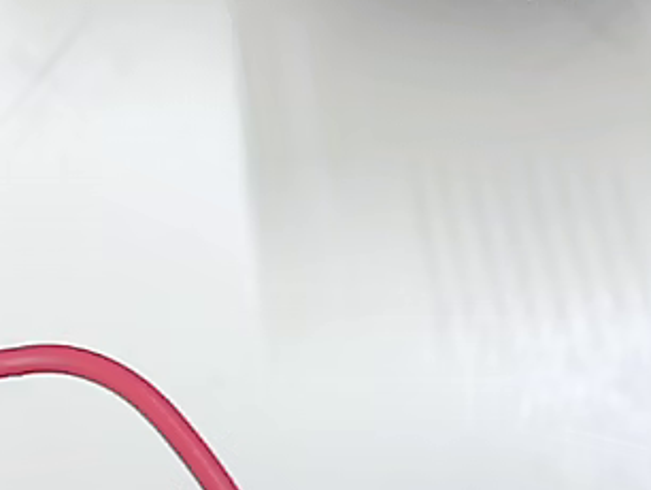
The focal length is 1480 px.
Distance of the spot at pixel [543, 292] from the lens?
The camera sees the spot at pixel [543, 292] at a depth of 24.7 cm.
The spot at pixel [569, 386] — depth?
The estimated depth of the spot at pixel [569, 386] from the camera is 23.9 cm.
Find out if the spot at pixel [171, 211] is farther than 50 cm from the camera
No.
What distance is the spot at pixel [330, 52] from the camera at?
The spot at pixel [330, 52] sits 27.0 cm from the camera.
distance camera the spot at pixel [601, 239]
The spot at pixel [601, 239] sits 25.1 cm from the camera.
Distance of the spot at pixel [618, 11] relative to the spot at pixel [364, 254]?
The distance from the spot at pixel [364, 254] to the spot at pixel [618, 11] is 6.9 cm.
